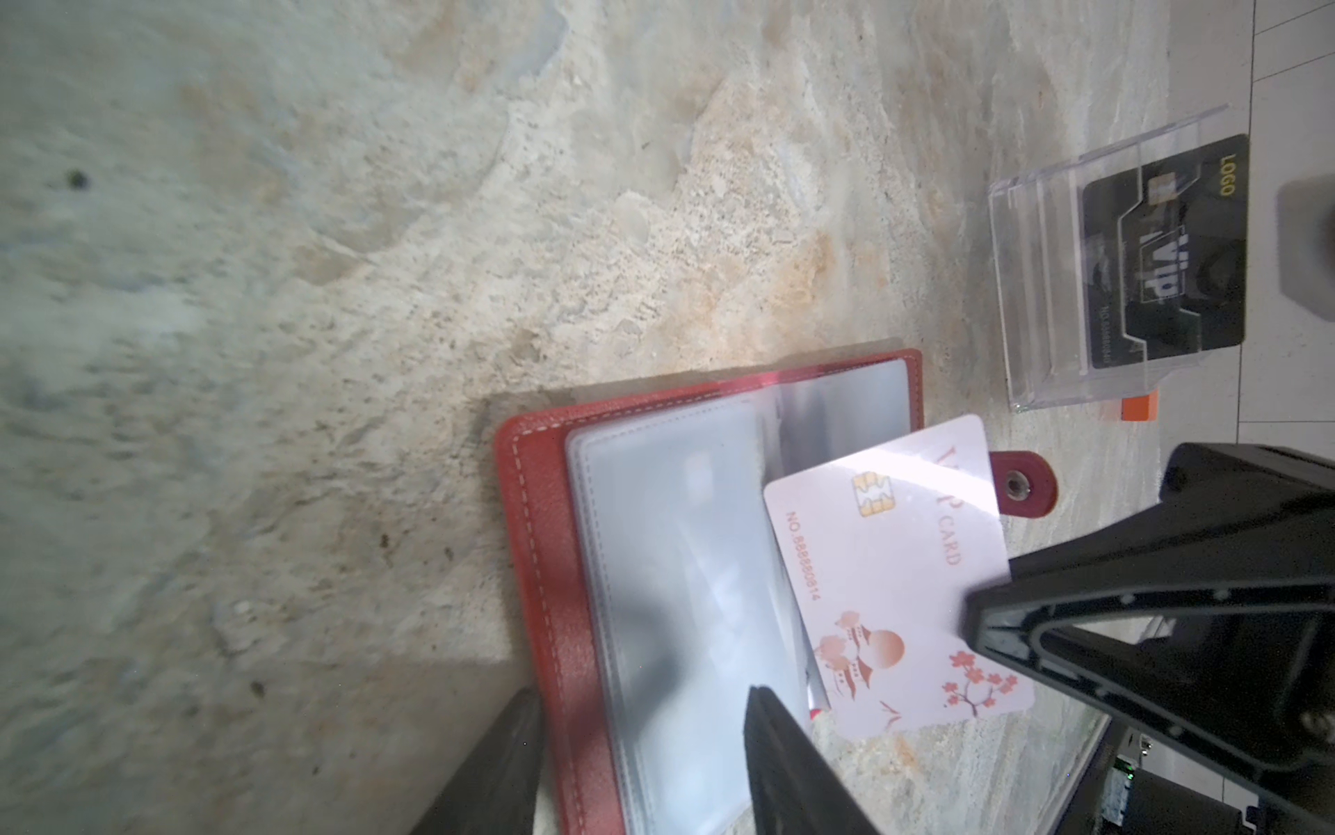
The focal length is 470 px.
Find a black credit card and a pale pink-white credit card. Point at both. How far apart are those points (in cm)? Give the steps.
Black credit card: pixel (1164, 253), depth: about 21.7 cm
Pale pink-white credit card: pixel (889, 565), depth: about 13.4 cm
Gap across the image: about 20.7 cm
Depth gap = 21.7 - 13.4 = 8.3 cm
Distance = sqrt(gap across the image^2 + depth gap^2) = sqrt(20.7^2 + 8.3^2) = 22.3 cm
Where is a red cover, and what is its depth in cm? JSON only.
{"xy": [541, 565], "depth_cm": 9.4}
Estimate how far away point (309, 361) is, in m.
0.07
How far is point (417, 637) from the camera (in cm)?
8.4
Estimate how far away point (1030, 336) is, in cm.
24.3
